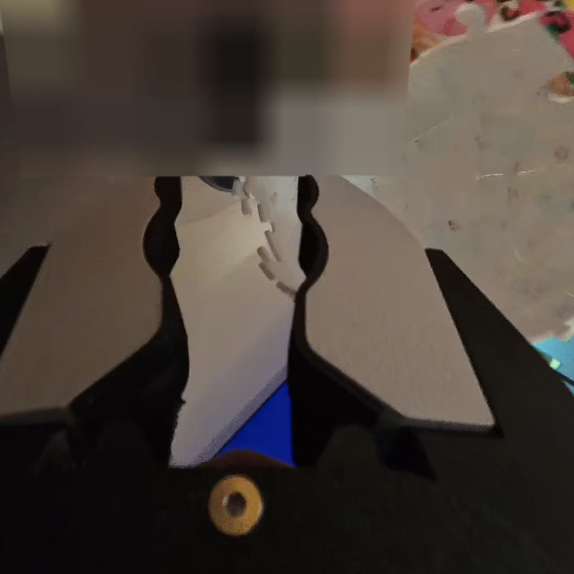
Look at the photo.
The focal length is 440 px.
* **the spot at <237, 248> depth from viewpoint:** 22.5cm
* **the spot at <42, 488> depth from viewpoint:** 5.3cm
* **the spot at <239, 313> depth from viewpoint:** 27.2cm
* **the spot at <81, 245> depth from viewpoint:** 8.7cm
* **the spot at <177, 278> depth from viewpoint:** 19.8cm
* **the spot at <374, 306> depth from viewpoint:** 8.3cm
